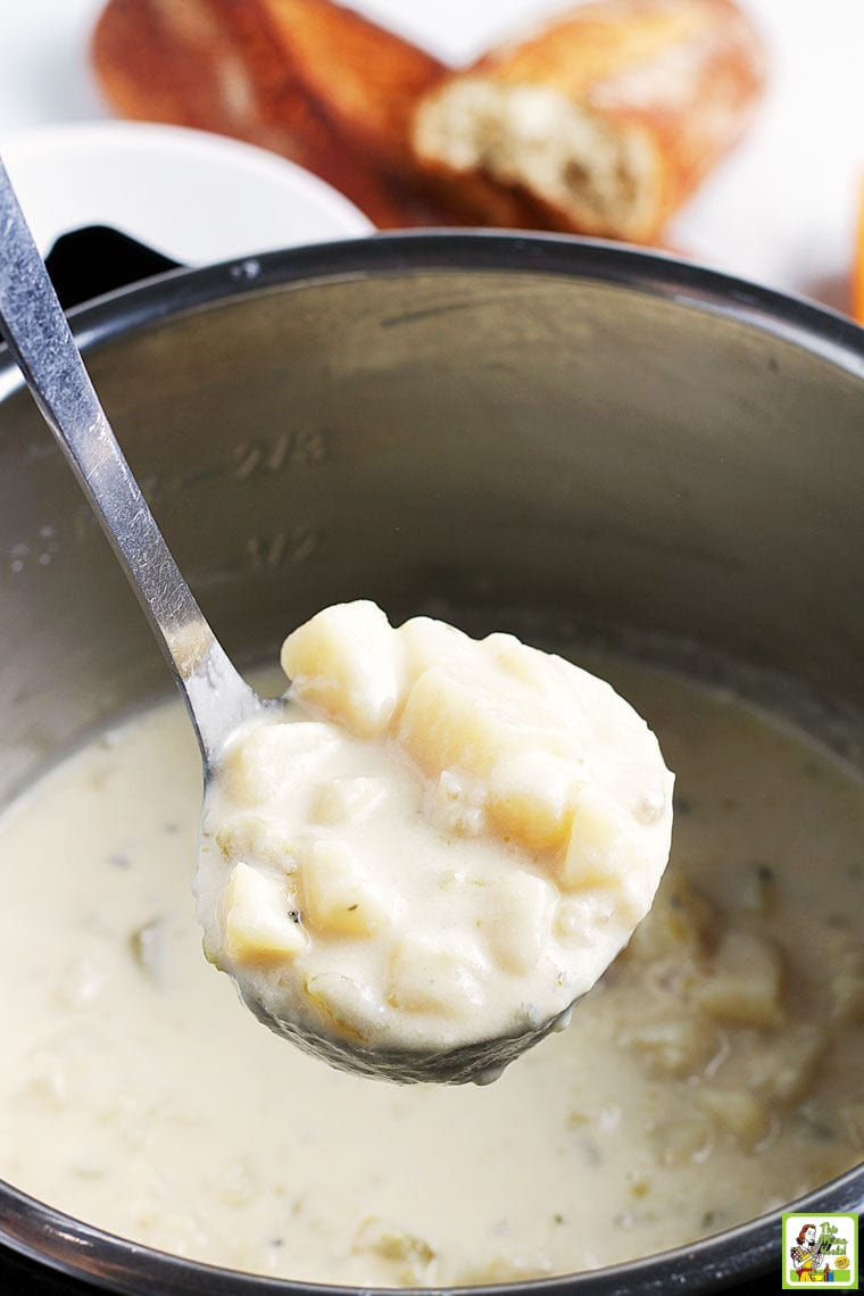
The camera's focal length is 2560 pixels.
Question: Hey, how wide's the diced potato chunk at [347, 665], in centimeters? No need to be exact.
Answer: The estimated width of the diced potato chunk at [347, 665] is 2cm.

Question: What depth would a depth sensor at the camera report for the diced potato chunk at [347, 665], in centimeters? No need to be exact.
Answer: Looking through the camera, the diced potato chunk at [347, 665] is about 43cm away.

